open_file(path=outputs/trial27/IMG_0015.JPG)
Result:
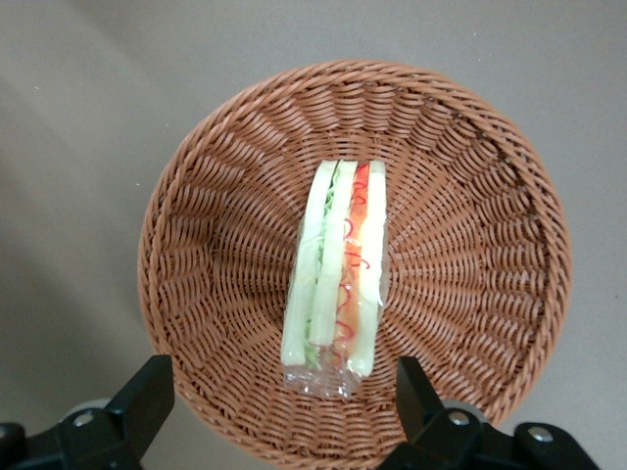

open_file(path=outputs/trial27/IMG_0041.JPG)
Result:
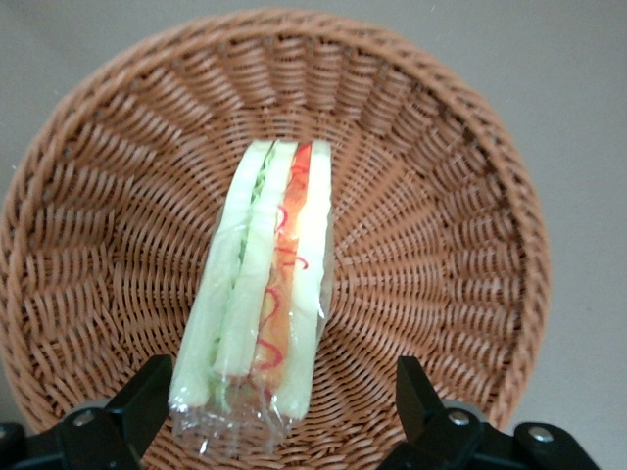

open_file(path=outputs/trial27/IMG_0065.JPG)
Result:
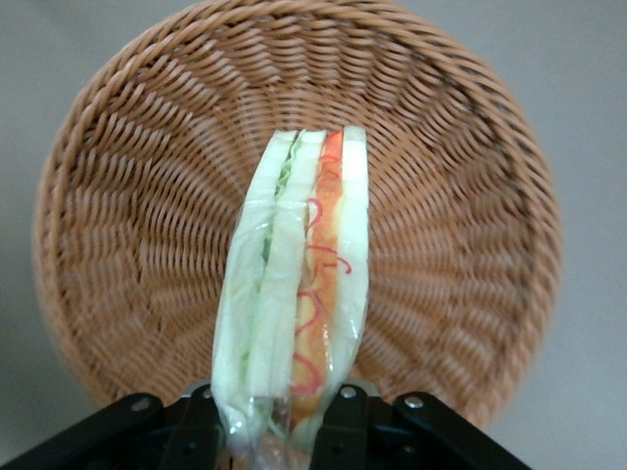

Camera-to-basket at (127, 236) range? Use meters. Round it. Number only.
0.25
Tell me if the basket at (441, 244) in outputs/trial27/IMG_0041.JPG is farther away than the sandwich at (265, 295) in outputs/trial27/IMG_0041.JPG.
Yes
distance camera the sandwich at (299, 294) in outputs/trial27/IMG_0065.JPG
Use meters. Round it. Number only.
0.13
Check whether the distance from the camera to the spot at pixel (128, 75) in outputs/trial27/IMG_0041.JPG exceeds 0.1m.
Yes
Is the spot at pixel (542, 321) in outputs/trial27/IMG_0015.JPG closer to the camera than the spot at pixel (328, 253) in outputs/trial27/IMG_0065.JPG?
No
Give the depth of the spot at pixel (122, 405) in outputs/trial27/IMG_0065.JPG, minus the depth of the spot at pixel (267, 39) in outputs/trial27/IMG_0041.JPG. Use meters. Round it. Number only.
-0.09
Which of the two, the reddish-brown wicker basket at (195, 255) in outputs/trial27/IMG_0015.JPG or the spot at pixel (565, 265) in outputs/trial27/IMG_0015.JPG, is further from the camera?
reddish-brown wicker basket at (195, 255) in outputs/trial27/IMG_0015.JPG
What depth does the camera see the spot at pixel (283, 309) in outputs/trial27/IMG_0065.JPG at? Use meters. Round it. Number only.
0.12
